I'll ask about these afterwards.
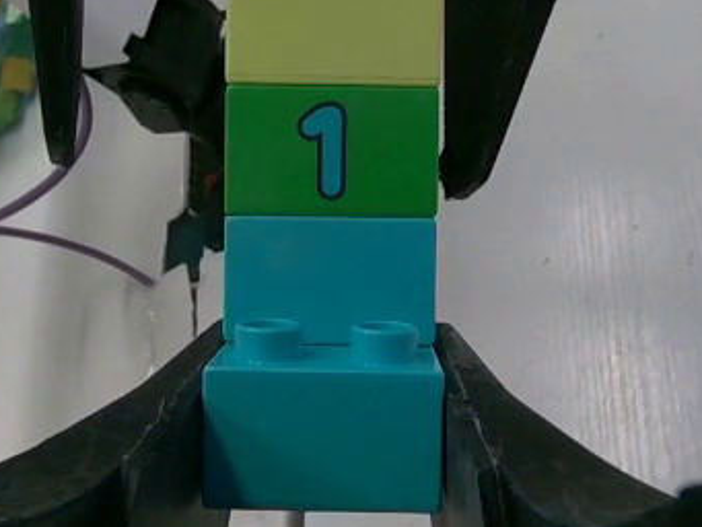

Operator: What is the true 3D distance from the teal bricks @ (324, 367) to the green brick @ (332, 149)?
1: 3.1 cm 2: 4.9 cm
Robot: 1: 3.1 cm
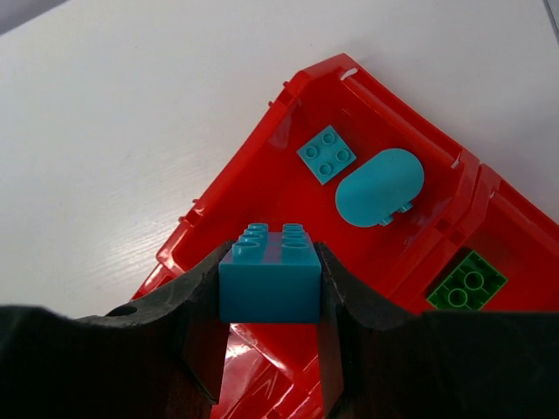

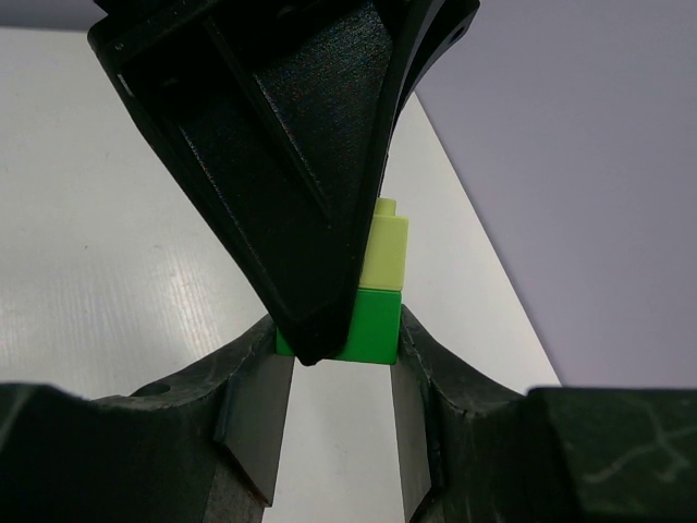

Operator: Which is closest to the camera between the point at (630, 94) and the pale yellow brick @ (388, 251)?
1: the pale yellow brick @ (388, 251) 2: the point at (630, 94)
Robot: 1: the pale yellow brick @ (388, 251)
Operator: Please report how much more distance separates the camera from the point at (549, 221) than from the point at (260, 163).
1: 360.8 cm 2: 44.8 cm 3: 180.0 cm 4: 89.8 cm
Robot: 2: 44.8 cm
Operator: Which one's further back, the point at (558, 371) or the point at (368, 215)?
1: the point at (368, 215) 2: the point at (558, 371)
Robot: 2: the point at (558, 371)
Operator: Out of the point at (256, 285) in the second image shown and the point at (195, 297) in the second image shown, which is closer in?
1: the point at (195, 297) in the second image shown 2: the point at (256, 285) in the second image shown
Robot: 1: the point at (195, 297) in the second image shown
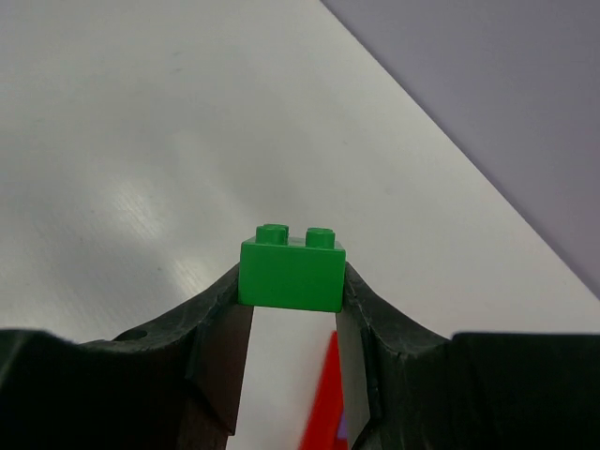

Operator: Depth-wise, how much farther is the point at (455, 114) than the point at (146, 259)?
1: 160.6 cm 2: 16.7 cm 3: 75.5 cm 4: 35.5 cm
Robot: 2: 16.7 cm
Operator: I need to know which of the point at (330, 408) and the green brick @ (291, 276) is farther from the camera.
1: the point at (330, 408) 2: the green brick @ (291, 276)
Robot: 1: the point at (330, 408)
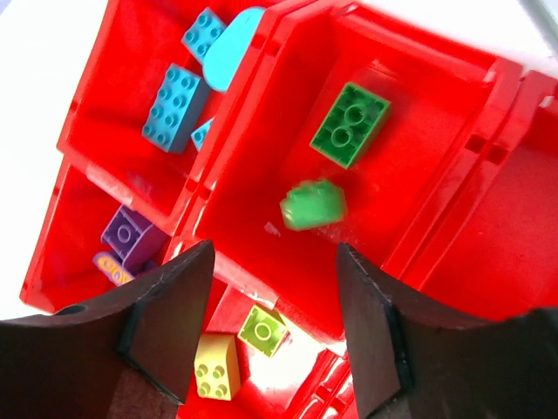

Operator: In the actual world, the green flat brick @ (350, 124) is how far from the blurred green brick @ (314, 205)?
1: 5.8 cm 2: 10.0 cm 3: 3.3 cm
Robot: 1: 5.8 cm
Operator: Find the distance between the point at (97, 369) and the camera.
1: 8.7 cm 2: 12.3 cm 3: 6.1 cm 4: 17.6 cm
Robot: 3: 6.1 cm
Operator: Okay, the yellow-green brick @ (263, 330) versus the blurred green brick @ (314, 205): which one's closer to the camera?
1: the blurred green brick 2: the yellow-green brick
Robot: 1: the blurred green brick
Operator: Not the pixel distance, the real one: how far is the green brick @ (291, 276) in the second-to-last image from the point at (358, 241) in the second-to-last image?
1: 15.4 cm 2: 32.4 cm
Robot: 2: 32.4 cm
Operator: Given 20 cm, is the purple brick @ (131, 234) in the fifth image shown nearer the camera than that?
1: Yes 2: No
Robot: 2: No
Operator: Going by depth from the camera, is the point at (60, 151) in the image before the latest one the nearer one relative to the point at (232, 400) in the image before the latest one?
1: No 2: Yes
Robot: 1: No
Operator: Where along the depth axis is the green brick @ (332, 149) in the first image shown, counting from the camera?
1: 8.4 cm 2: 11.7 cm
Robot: 2: 11.7 cm
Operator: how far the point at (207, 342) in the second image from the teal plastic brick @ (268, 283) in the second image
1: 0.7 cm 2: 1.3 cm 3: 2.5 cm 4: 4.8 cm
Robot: 3: 2.5 cm
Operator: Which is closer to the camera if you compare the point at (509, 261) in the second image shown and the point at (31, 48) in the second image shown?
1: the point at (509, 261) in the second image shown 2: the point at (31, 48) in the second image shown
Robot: 1: the point at (509, 261) in the second image shown
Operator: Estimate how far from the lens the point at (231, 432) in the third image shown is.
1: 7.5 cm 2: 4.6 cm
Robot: 1: 7.5 cm
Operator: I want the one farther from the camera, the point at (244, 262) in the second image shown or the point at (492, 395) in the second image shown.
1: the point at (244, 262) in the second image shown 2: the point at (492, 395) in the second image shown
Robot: 1: the point at (244, 262) in the second image shown
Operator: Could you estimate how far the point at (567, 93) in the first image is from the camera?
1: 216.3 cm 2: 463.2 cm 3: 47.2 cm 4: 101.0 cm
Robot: 3: 47.2 cm
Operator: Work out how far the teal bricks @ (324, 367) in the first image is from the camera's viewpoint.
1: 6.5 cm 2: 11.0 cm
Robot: 2: 11.0 cm
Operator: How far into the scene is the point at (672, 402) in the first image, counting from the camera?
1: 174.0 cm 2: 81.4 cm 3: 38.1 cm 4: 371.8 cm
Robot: 3: 38.1 cm
